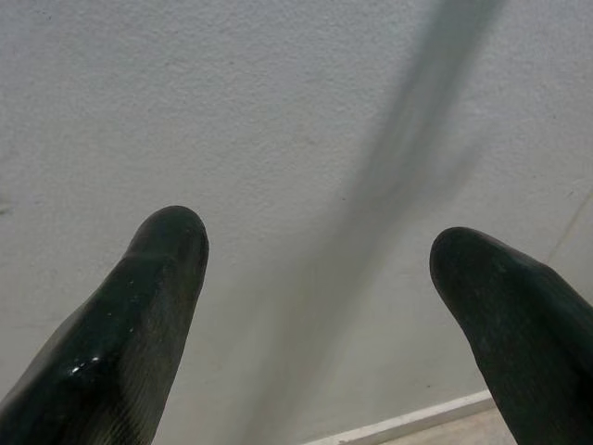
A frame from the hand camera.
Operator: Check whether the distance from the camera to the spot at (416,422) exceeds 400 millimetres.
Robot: Yep
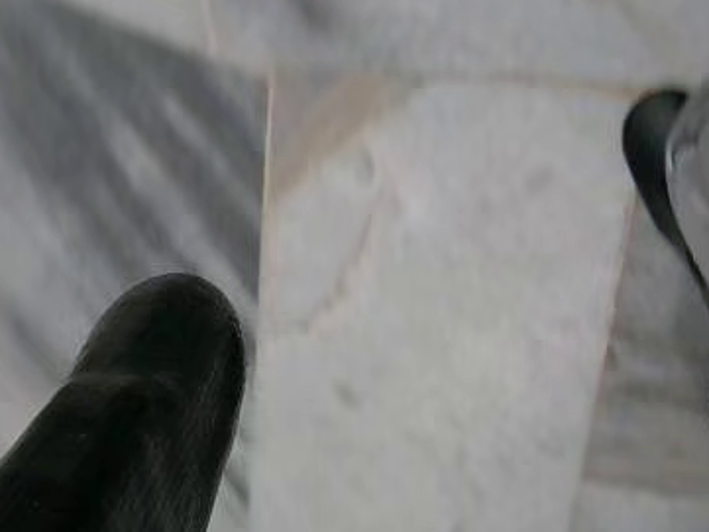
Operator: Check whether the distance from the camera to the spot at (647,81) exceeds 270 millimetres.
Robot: Yep
